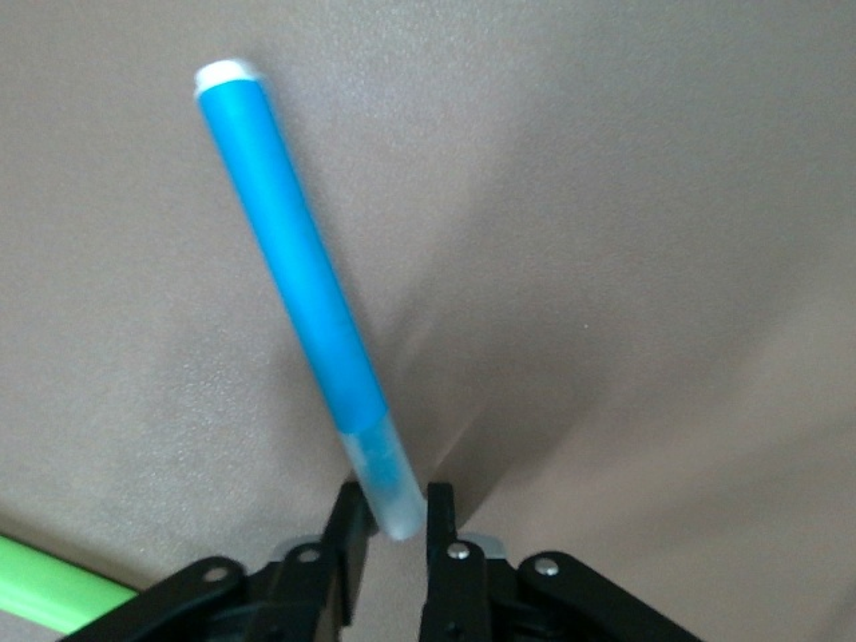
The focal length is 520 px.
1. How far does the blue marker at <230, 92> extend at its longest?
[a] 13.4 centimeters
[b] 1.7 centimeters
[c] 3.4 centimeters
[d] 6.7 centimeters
[a]
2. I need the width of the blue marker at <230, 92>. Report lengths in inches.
0.6 inches
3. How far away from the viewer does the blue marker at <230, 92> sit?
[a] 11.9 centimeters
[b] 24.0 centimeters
[a]
